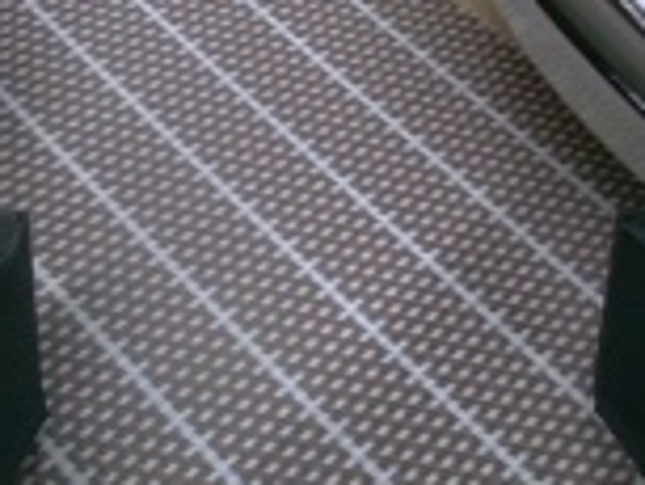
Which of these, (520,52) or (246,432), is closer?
(246,432)

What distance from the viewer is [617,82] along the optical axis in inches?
3.91

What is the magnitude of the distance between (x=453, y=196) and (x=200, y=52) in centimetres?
4.2

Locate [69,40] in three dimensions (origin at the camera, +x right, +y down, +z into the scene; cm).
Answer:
(-3.7, -2.9, 12.9)

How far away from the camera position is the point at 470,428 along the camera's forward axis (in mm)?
113

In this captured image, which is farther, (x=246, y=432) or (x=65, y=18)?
(x=65, y=18)

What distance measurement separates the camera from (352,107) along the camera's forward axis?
132 mm

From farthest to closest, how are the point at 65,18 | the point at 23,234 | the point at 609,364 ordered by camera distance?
the point at 65,18 > the point at 609,364 > the point at 23,234

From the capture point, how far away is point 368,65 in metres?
0.136

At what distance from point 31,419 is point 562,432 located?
0.063 meters

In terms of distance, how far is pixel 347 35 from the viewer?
138mm

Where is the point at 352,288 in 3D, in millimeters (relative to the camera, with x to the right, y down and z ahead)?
(3, 6, 119)

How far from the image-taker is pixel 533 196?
13.1 centimetres

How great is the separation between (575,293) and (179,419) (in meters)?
0.055

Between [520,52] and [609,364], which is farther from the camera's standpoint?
[520,52]

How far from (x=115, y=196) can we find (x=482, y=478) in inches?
2.27

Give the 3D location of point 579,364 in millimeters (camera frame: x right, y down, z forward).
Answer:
(32, 15, 120)

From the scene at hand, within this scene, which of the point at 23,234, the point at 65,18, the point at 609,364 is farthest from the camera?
the point at 65,18

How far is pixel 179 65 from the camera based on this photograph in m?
0.130

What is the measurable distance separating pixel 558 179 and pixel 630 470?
4.1 centimetres

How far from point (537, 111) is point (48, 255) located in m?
0.074

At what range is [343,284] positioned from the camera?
0.390 feet

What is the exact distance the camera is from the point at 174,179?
12.1cm
